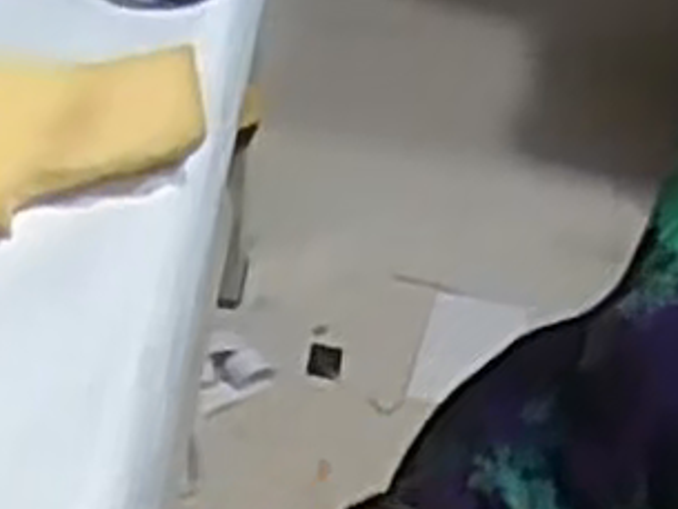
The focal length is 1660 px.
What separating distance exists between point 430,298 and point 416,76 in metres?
0.297

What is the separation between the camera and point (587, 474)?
398mm

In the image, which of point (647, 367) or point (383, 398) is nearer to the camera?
point (647, 367)

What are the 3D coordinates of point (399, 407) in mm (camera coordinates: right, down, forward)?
(50, 129, 1408)

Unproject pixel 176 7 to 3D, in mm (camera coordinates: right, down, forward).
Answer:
(-63, -96, 643)

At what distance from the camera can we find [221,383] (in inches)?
54.68

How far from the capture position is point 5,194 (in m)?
0.563

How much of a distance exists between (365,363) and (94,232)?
89.4 centimetres

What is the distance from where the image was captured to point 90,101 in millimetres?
578

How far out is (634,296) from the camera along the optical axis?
0.401 m

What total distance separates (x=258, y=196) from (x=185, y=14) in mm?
875

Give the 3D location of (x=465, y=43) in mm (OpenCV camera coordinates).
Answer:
(130, -217, 1726)

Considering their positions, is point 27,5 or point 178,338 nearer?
point 178,338

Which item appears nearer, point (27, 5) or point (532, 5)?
point (27, 5)

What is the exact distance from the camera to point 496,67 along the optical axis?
1715 mm

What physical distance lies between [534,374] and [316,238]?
108.2 centimetres

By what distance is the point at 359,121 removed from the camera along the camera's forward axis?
1634 mm

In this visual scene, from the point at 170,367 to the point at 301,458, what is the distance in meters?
0.836

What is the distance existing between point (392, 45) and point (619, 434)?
1.322 meters

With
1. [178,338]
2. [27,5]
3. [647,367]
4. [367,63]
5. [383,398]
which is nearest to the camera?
[647,367]

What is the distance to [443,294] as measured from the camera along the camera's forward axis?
4.885 ft

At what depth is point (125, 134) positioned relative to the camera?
57.4 cm

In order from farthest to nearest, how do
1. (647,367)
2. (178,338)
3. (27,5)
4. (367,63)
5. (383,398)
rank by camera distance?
(367,63) > (383,398) > (27,5) > (178,338) > (647,367)
